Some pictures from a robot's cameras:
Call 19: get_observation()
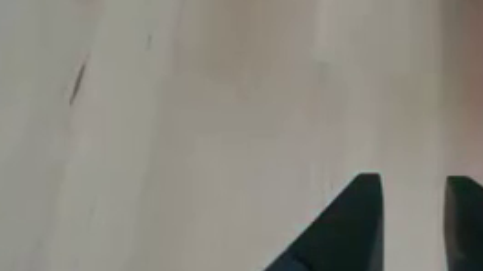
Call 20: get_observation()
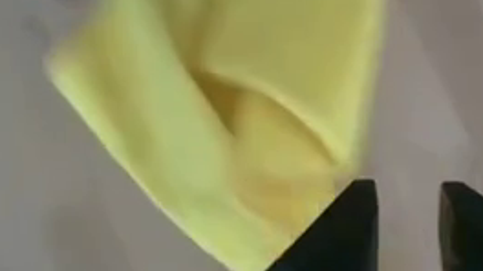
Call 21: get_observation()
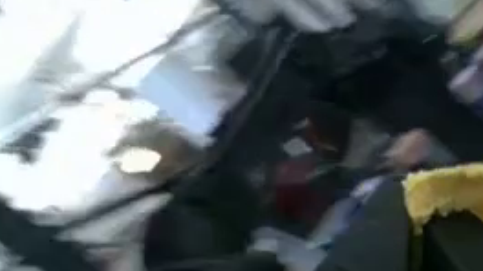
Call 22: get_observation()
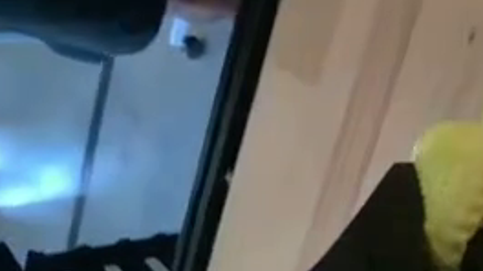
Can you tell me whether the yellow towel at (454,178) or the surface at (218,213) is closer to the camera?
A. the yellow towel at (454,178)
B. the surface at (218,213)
A.
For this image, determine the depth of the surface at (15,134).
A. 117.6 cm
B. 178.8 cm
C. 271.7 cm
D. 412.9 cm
C.
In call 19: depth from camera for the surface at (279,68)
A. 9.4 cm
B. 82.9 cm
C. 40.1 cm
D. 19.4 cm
C.
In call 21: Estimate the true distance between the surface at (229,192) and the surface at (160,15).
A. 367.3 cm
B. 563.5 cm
A.
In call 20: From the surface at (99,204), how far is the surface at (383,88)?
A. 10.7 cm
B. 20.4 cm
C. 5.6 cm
B.
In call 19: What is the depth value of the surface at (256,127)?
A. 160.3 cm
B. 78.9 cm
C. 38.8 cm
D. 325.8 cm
C.
